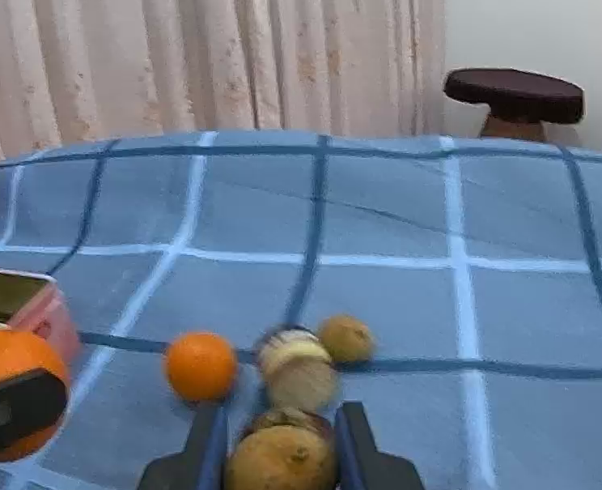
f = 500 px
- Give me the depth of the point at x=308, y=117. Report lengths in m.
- Approx. 1.807 meters
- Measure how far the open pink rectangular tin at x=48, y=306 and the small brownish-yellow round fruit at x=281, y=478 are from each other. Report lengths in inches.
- Approx. 8.3 inches
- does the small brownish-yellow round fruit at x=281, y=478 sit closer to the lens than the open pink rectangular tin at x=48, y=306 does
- Yep
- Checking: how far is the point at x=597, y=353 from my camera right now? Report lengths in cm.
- Approx. 24.8 centimeters
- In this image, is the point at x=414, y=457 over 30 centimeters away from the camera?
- Nope
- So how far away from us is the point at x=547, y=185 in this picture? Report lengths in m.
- Approx. 0.353 meters
